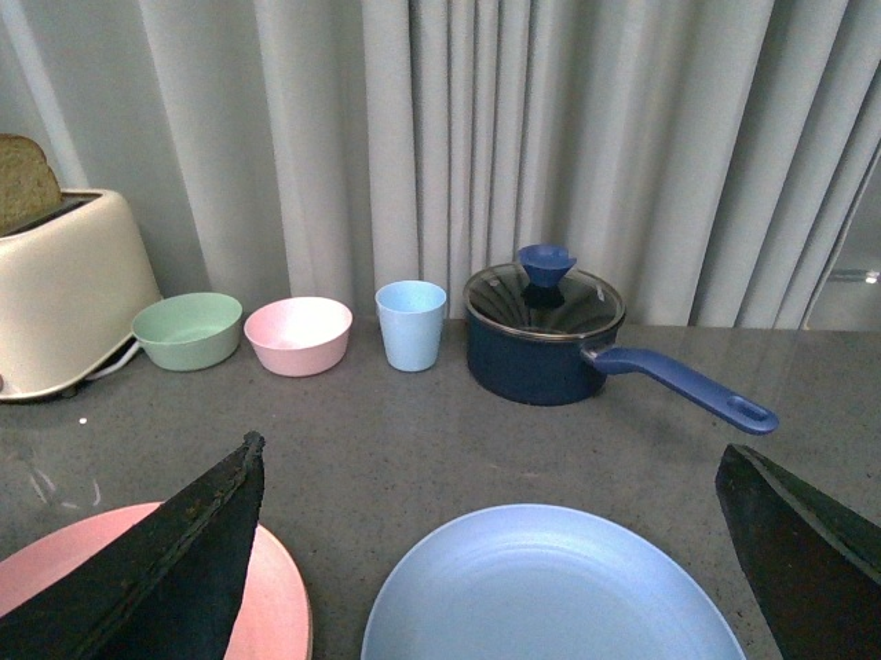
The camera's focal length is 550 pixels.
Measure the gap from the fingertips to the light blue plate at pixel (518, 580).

Approx. 31.6 cm

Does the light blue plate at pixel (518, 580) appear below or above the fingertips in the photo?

Below

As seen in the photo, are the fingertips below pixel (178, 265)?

Yes

